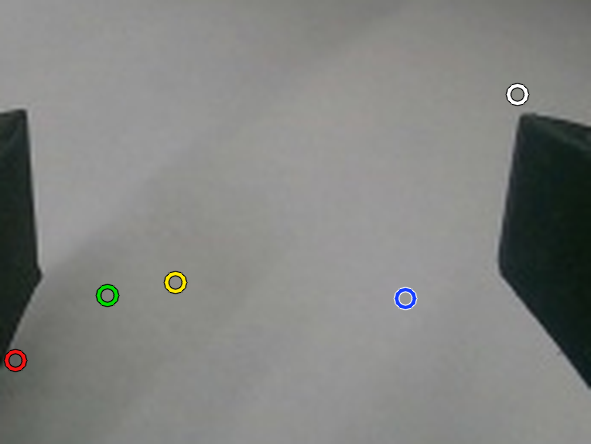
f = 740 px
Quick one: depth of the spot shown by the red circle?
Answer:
About 0.120 meters.
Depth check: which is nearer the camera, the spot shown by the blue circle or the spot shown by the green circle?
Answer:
The spot shown by the green circle.
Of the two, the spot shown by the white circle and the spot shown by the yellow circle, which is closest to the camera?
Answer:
The spot shown by the yellow circle.
